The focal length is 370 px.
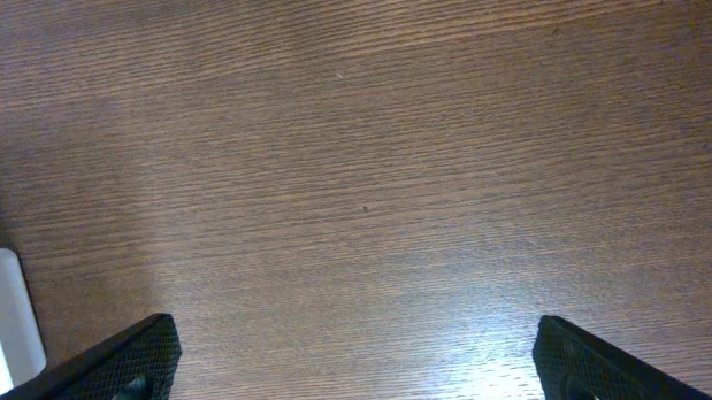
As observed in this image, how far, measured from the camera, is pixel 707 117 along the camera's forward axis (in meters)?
0.21

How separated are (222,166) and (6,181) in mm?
137

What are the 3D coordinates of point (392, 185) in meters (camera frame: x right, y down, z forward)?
(0.021, -0.008, 0.217)

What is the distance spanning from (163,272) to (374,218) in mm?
134

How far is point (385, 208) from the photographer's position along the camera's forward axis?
0.22 metres

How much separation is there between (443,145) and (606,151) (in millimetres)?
92

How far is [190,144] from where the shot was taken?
0.22 metres

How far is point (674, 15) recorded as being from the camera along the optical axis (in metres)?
0.20

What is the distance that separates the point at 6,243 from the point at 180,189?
0.391ft

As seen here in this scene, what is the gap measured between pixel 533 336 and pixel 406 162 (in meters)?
0.13

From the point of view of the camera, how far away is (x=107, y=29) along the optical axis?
8.34 inches

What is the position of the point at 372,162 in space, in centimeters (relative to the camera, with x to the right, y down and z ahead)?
(0.9, -2.2, 21.5)

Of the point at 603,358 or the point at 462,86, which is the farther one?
the point at 462,86

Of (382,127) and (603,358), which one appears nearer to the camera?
(603,358)

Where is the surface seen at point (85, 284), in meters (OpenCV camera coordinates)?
(-0.170, 0.053, 0.232)

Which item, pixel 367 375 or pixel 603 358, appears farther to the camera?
pixel 367 375

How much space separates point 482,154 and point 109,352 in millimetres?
193

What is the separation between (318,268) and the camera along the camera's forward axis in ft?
0.74

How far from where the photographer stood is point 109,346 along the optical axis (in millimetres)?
73

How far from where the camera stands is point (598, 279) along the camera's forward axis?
0.720 feet

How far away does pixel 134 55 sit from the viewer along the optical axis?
8.39 inches
